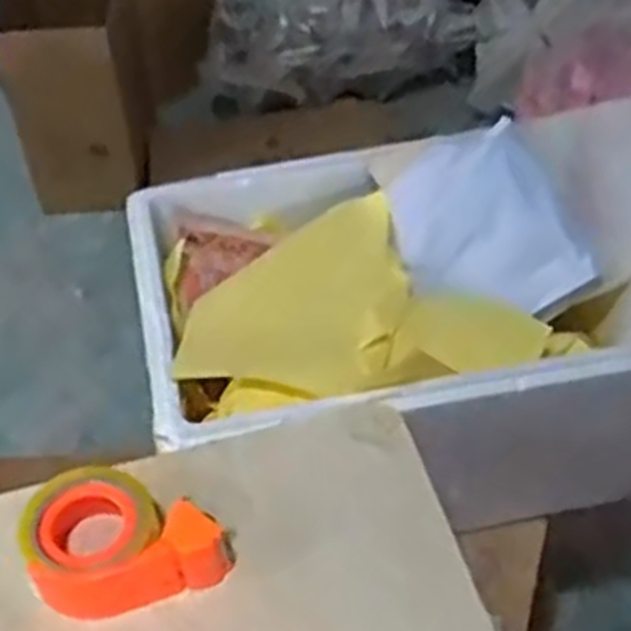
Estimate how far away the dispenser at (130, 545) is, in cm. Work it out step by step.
Opposite edges: (17, 542), (230, 543)
Physical span ≈ 16.2 cm
Span in the image = sqrt((230 - 17)^2 + (543 - 542)^2) = 213 px
Focal length ≈ 990 px
Distance = focal length * physical span / span in the image = 990 * 16.2 / 213 = 75.3 cm
